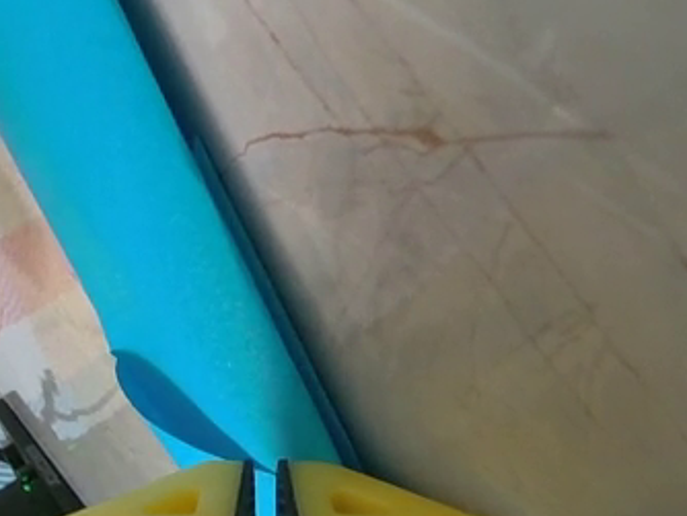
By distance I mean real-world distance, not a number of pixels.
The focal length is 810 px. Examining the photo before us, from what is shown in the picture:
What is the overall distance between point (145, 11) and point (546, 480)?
5.8cm

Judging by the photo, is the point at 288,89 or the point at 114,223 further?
the point at 114,223

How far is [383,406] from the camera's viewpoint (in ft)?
0.280

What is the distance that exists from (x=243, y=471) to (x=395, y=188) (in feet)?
0.130

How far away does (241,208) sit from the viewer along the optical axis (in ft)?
0.286

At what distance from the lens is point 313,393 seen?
91 mm

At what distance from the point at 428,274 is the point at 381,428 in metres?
0.028

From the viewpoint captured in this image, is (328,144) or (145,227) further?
(145,227)

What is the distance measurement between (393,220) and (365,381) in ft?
0.082

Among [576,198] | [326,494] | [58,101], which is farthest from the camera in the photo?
[58,101]

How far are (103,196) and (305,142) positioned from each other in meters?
0.050

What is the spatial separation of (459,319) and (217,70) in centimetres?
3.2

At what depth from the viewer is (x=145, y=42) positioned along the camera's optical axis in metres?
0.084

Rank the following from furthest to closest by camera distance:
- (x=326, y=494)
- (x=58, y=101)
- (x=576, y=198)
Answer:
(x=58, y=101), (x=326, y=494), (x=576, y=198)

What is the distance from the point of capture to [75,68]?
0.095 m

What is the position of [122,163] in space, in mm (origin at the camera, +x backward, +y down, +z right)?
(-99, -12, -28)

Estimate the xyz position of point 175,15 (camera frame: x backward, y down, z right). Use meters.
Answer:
(-0.076, -0.024, -0.016)

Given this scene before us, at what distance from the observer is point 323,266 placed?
0.079 meters

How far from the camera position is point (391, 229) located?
0.067 meters

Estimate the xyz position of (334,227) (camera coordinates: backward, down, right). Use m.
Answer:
(-0.074, -0.003, -0.001)

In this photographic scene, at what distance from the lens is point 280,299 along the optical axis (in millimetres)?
91

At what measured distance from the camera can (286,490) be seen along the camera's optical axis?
84 millimetres
